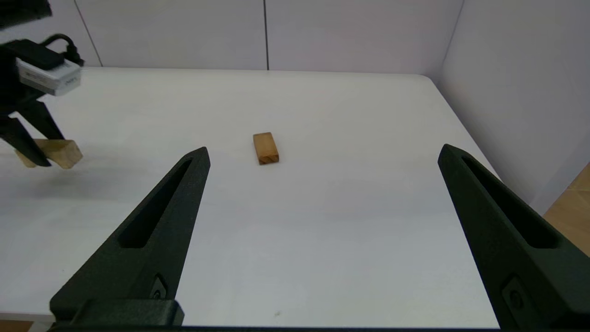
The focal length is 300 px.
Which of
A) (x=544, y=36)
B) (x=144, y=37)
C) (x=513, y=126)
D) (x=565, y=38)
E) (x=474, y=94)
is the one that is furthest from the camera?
(x=144, y=37)

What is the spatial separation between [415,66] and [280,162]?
1.397ft

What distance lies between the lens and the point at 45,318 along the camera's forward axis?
261 millimetres

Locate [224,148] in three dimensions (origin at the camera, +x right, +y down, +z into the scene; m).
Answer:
(-0.108, -0.030, 0.450)

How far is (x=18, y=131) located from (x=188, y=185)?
0.341 m

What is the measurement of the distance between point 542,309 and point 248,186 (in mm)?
338

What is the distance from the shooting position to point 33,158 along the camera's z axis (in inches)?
13.42

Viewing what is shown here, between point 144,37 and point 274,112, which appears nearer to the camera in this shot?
point 274,112

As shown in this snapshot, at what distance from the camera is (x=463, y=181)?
0.105m

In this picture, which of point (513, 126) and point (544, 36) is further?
point (513, 126)

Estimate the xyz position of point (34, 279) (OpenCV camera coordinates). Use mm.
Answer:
(-251, 107, 284)

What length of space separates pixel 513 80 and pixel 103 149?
0.612 metres

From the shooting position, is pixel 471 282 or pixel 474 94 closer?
pixel 471 282

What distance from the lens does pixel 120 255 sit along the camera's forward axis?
0.071m

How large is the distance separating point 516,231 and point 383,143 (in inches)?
15.46

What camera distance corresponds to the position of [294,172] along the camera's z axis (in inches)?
16.06

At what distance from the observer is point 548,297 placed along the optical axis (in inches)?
2.62

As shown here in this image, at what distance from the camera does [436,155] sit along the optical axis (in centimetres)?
43.9

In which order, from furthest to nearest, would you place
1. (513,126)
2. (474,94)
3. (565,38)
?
1. (474,94)
2. (513,126)
3. (565,38)

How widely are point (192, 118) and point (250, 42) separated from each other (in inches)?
9.06

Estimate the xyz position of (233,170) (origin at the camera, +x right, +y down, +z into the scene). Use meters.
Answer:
(-0.086, 0.003, 0.409)

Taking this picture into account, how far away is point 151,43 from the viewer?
640 millimetres

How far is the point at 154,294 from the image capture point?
2.89 inches
